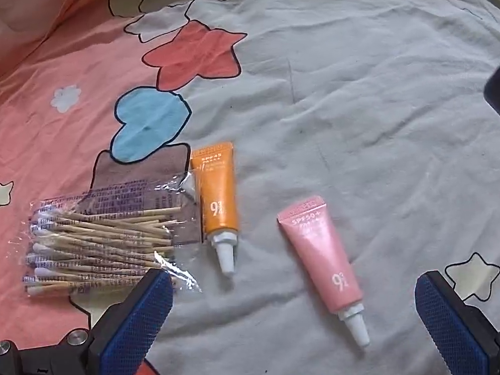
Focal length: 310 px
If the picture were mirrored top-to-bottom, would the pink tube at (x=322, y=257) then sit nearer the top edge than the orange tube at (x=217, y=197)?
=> Yes.
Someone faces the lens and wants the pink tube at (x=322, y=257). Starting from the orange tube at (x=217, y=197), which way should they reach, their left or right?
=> Left.
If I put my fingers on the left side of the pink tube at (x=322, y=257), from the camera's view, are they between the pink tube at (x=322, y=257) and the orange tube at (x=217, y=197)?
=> Yes.
